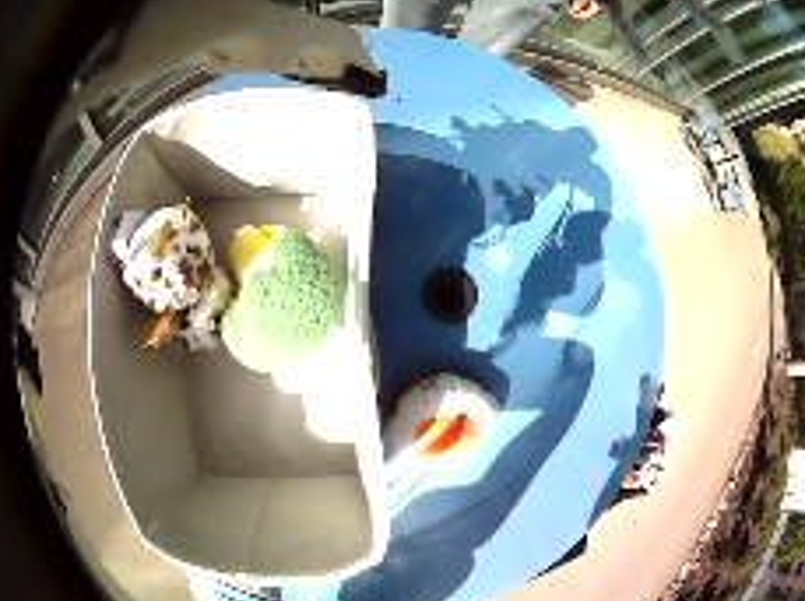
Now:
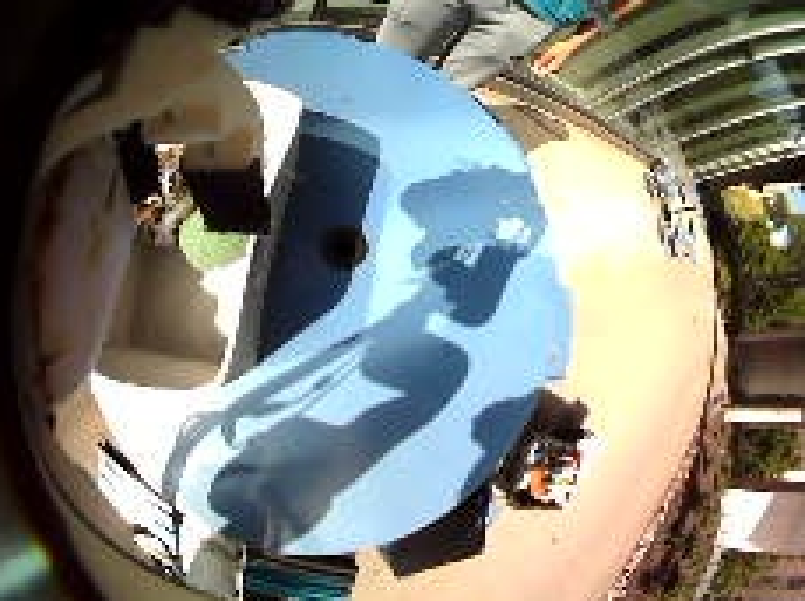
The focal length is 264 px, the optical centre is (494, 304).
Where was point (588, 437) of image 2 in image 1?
[669, 418]
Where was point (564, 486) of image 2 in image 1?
[652, 472]
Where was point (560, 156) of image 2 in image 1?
[596, 119]
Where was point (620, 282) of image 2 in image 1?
[679, 248]
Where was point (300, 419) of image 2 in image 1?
[437, 501]
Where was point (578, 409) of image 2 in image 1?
[658, 390]
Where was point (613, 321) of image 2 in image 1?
[678, 291]
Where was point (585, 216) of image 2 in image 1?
[634, 183]
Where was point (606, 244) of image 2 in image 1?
[659, 210]
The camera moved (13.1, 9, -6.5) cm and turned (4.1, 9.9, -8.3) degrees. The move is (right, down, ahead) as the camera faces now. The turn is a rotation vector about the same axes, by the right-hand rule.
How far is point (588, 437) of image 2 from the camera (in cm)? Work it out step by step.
Match in image 1: (669, 418)
Lens distortion: too large to triangulate
Depth by eye ≈ 163.6 cm
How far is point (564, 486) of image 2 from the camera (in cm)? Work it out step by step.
Match in image 1: (652, 472)
Lens distortion: too large to triangulate
Depth by eye ≈ 127.6 cm
